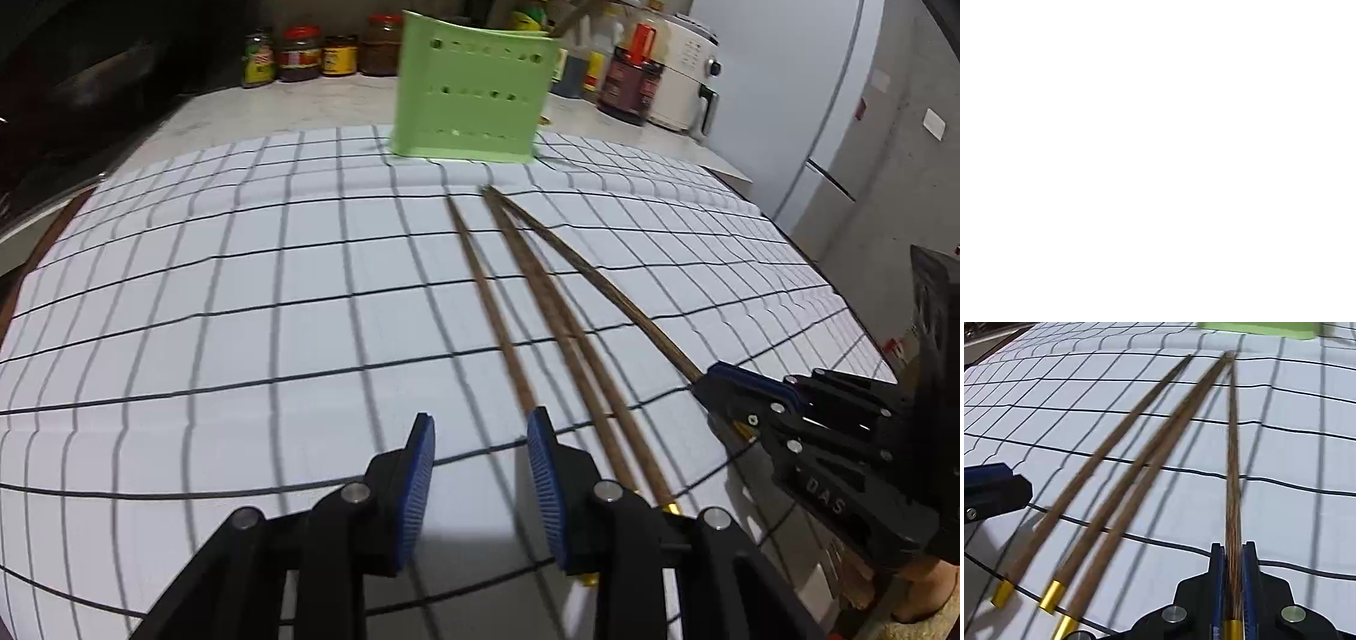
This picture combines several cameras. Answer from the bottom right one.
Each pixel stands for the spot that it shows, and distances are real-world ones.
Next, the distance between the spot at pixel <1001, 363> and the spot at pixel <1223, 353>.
~31.6 cm
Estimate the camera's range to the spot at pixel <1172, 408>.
~21.8 cm
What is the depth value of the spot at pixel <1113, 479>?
~17.9 cm
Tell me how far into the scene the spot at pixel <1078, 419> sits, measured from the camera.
~23.4 cm
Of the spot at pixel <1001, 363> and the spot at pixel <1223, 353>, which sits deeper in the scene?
The spot at pixel <1001, 363>
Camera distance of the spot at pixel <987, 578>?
~15.0 cm
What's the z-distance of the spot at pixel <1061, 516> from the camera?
~16.8 cm
